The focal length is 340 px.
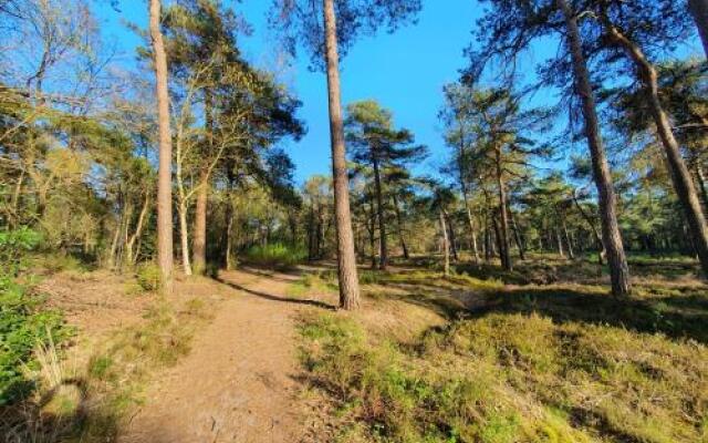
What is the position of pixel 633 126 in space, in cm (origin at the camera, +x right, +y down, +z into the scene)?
(861, -291, 1045)

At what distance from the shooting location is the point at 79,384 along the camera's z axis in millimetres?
3744

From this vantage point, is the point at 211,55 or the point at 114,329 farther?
the point at 211,55

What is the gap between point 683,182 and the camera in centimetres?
789

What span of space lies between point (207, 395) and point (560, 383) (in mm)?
4694

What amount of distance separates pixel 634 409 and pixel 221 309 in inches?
291

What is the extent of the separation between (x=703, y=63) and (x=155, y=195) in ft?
73.6

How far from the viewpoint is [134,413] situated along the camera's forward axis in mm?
3670

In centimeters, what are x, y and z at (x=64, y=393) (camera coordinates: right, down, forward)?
(-300, 178, 351)

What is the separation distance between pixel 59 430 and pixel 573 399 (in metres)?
5.55

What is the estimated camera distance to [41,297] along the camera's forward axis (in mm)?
4082

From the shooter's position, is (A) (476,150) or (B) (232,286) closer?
(B) (232,286)

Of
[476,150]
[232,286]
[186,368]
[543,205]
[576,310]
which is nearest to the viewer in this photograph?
[186,368]

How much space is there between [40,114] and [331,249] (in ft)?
129

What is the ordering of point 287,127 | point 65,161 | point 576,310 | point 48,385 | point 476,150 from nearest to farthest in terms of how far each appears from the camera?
1. point 48,385
2. point 65,161
3. point 576,310
4. point 287,127
5. point 476,150

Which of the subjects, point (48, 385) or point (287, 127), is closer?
point (48, 385)

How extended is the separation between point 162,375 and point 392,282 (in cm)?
956

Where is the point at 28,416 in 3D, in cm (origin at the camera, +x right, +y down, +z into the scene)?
(-290, 174, 302)

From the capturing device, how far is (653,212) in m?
41.6

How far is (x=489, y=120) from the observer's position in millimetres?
17781

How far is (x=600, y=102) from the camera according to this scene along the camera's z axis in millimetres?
11062

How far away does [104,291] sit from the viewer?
295 inches

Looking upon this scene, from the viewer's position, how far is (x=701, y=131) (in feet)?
37.0
